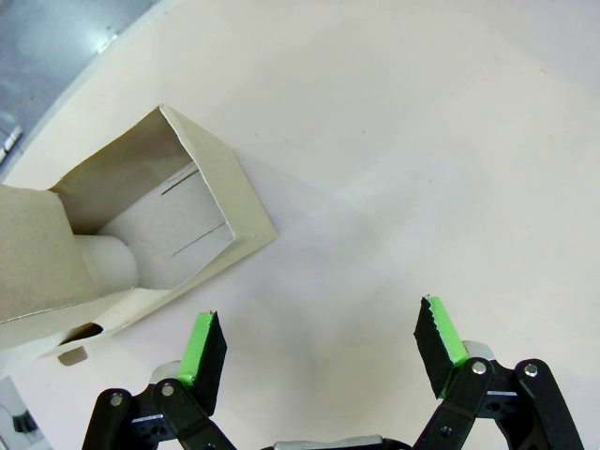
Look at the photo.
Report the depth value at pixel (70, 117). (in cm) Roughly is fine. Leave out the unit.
28
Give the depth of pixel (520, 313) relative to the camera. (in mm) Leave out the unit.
212
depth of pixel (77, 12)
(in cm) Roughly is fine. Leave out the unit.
134
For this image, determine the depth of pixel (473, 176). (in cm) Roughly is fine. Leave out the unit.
22
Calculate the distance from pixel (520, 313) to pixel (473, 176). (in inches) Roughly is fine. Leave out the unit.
4
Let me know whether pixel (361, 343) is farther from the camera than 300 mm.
nope
